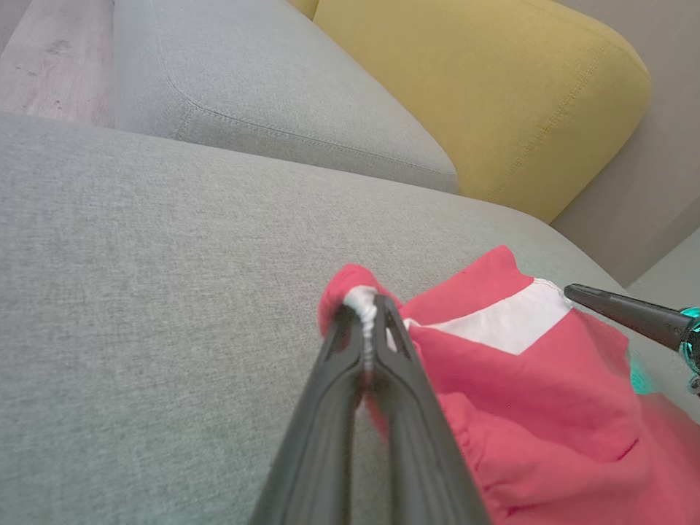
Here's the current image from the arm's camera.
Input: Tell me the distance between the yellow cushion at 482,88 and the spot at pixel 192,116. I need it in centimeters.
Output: About 58.7 cm.
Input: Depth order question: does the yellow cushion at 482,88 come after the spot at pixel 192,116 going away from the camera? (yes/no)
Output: Yes.
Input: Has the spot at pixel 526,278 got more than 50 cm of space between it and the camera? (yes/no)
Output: No.
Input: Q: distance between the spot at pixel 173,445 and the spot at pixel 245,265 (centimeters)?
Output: About 9.5 cm.
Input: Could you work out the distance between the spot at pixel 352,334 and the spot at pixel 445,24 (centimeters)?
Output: About 96.8 cm.
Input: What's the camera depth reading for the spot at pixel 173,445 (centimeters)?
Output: About 11.7 cm.
